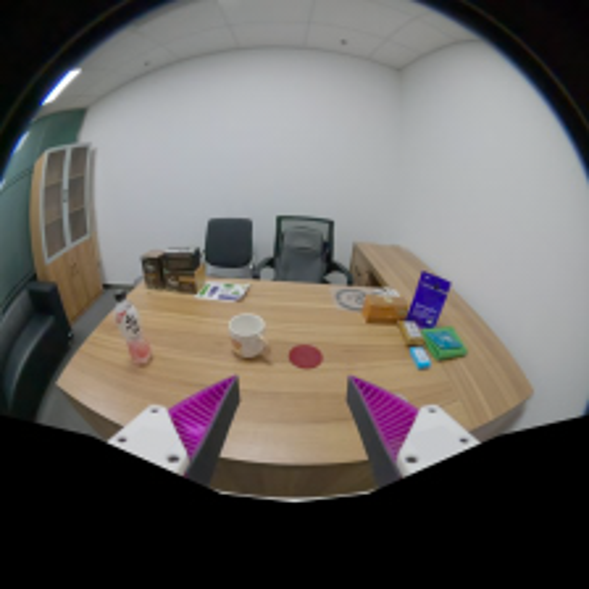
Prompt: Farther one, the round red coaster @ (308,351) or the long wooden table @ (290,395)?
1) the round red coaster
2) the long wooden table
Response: 1)

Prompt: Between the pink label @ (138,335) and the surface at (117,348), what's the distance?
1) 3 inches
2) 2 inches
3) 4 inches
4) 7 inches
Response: 4)

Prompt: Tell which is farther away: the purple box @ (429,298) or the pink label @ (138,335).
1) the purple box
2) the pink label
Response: 1)

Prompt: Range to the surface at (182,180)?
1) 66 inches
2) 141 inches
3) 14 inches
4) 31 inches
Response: 1)

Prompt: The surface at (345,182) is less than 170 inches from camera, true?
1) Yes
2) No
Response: 1)

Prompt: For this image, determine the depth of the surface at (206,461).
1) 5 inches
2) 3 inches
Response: 2)

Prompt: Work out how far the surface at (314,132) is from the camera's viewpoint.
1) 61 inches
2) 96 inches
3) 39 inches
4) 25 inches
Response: 1)

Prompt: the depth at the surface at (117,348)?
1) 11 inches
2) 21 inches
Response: 2)

